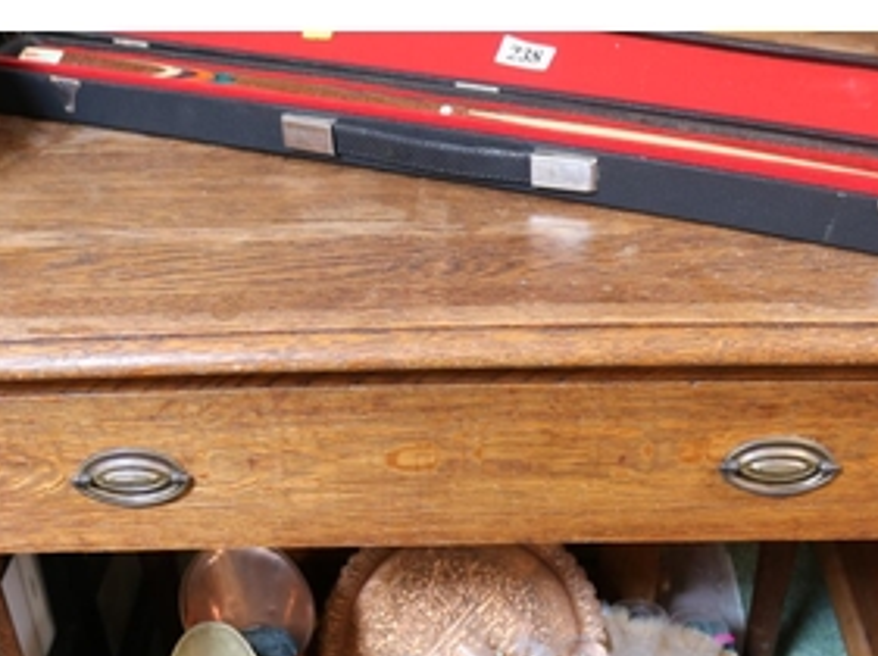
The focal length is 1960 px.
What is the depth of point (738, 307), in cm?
116.3
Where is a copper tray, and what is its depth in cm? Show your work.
Location: (451, 607)
Endpoints: (320, 626), (592, 585)
Apparent size = sqrt((592 - 320)**2 + (626 - 585)**2) = 275 px
Real size ~ 23.1 cm
Depth = focal length * real size / apparent size = 1960 * 23.1 / 275 = 164.6 cm
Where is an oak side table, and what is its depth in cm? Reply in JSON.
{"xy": [423, 413], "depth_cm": 118.1}
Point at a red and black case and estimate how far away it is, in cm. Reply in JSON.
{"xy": [617, 126], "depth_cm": 125.6}
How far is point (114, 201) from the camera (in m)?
1.272
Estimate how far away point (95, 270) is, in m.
1.204
